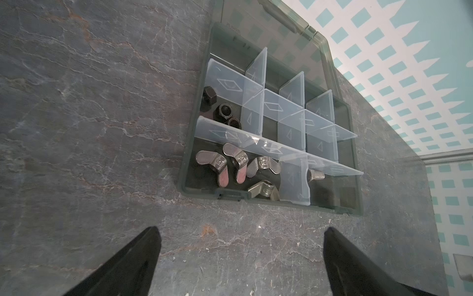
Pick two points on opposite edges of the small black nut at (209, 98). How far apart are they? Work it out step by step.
Real size ≈ 2.2 cm
Edge pixels: (208, 105), (211, 87)
Apparent size = √((211 - 208)² + (105 - 87)²) = 18 px
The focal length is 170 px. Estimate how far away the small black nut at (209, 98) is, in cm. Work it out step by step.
Distance from the camera = focal length · real size / apparent size = 170 · 2.2 / 18 = 20.8 cm
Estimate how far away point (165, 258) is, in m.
0.17
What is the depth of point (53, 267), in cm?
12.9
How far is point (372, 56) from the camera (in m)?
0.45
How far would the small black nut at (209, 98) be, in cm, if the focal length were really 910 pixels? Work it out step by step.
Distance from the camera = focal length · real size / apparent size = 910 · 2.2 / 18 = 111.2 cm
